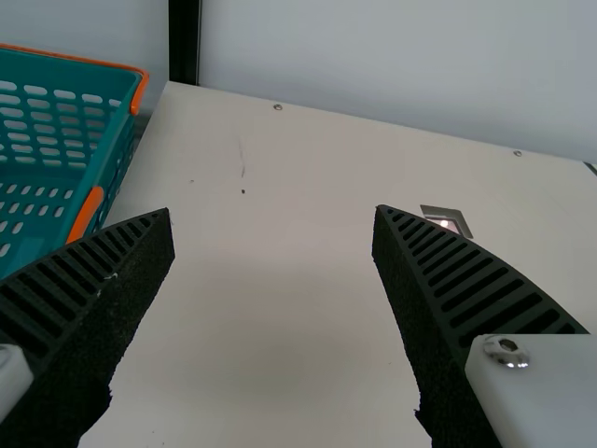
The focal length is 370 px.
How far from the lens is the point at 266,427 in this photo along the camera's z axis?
0.26 meters

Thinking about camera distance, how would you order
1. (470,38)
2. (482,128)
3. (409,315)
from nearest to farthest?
(409,315) < (470,38) < (482,128)

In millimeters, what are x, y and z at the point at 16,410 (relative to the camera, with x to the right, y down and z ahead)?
(-48, 33, 62)

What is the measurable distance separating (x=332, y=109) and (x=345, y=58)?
0.09m

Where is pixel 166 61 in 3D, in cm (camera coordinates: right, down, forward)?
(-20.3, -24.2, 55.5)

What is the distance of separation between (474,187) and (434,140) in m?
0.11

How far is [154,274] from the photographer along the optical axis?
121 mm

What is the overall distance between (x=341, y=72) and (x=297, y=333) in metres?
0.43

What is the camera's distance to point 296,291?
13.50 inches

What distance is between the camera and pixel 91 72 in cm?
44.1

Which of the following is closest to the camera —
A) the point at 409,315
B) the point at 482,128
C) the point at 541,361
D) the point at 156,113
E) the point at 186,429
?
the point at 541,361

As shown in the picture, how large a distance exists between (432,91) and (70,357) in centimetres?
64.7

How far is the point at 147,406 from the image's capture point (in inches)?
9.84

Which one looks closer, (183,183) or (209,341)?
(209,341)

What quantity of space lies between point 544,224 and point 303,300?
38.8 cm

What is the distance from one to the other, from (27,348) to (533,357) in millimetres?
98

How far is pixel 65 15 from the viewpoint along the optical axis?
51.0cm

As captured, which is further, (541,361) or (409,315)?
(409,315)

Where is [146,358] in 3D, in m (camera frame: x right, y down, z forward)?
(-0.114, 0.105, 0.271)

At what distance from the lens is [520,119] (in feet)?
2.14

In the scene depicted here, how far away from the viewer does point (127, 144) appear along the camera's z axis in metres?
0.38

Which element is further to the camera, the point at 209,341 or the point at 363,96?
the point at 363,96

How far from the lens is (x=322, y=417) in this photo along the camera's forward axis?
10.71 inches
